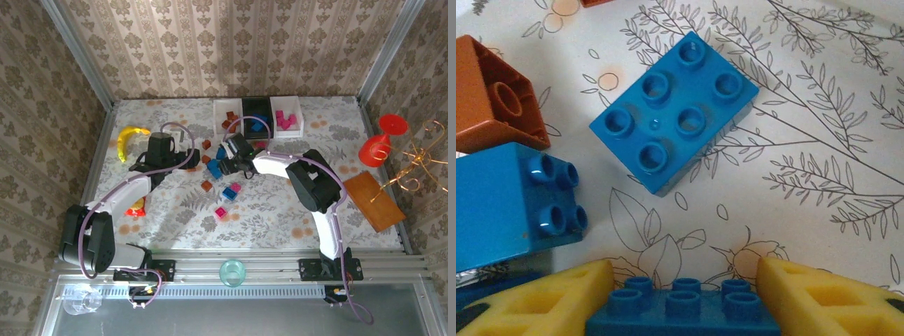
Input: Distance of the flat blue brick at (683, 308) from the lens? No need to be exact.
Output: ~7 cm.
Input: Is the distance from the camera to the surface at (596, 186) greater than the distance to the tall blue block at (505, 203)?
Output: Yes.
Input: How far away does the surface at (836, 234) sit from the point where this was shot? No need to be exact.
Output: ~10 cm.
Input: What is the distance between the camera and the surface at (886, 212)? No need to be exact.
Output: ~10 cm.
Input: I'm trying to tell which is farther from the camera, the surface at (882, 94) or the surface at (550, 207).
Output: The surface at (882, 94).
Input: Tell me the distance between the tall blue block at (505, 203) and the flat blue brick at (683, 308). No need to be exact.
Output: ~6 cm.
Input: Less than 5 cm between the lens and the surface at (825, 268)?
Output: No.
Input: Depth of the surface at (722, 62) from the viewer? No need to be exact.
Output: ~9 cm.
